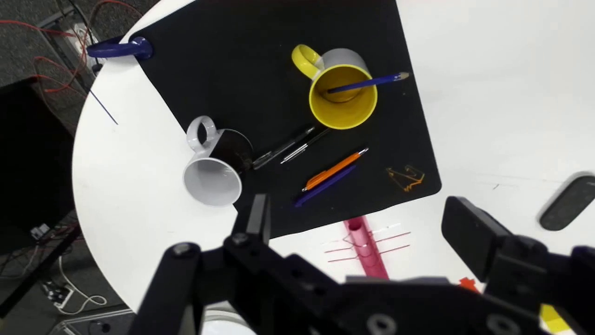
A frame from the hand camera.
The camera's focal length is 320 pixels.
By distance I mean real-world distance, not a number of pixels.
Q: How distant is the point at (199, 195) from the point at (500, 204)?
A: 51.6 cm
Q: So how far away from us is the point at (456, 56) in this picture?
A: 44.1 cm
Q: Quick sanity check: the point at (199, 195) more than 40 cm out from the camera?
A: Yes
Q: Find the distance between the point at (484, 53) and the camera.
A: 43.7 cm
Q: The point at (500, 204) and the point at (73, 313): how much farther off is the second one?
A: 172.9 cm
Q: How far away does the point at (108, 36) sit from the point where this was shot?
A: 119.9 cm
